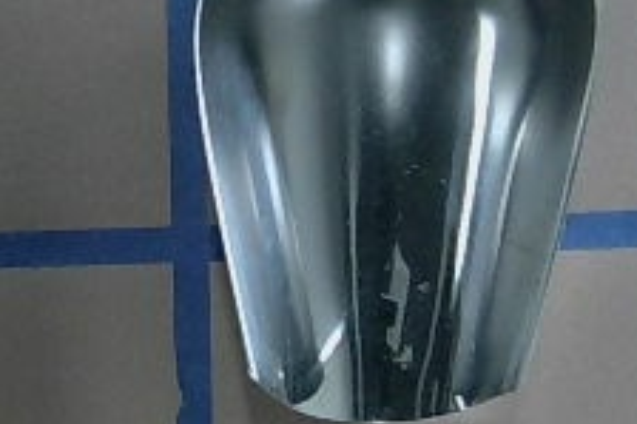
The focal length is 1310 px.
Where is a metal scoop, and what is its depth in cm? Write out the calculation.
Location: (396, 7)
Opposite edges: (200, 4), (595, 4)
Apparent size = 595 − 200 = 395 px
Physical size ≈ 9.4 cm
Distance = focal length × physical size / apparent size = 1310 × 9.4 / 395 = 31.2 cm
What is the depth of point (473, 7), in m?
0.316
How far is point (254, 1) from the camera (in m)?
0.322
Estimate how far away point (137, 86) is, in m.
0.363
